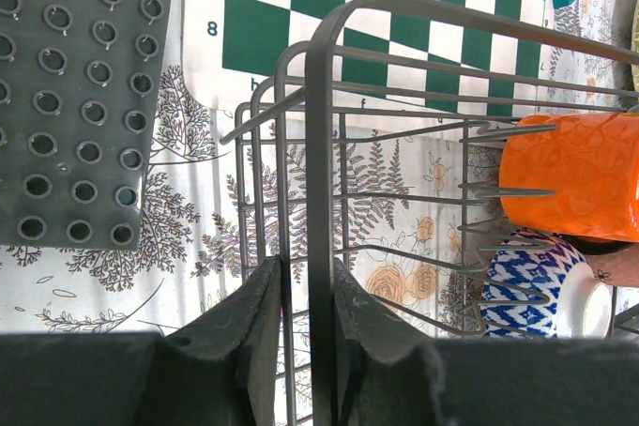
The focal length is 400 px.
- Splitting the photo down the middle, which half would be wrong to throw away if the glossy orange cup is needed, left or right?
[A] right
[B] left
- [A]
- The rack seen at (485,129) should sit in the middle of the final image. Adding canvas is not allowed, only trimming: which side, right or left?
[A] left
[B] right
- [A]
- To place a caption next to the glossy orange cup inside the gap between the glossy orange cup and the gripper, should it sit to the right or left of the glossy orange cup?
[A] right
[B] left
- [B]
